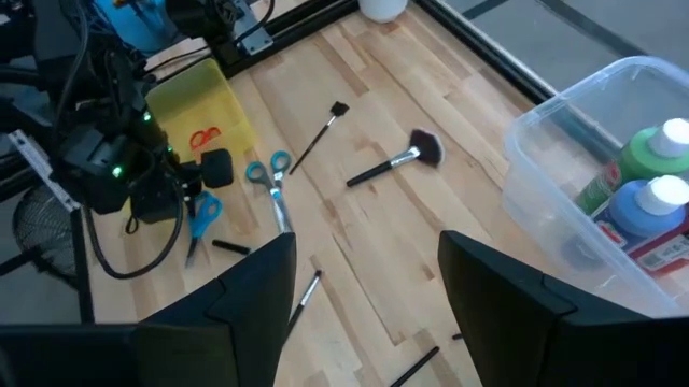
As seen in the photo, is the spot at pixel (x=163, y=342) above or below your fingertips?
below
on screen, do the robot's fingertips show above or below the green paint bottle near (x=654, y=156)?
below
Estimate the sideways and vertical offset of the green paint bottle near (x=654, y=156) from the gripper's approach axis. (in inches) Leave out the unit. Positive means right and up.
+10.7, -1.0
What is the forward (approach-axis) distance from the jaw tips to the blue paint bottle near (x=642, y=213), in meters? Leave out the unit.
0.172
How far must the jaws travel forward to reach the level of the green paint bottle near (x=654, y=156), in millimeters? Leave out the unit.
211
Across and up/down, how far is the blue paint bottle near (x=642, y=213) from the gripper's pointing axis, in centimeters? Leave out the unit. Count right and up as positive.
+24.3, -6.4
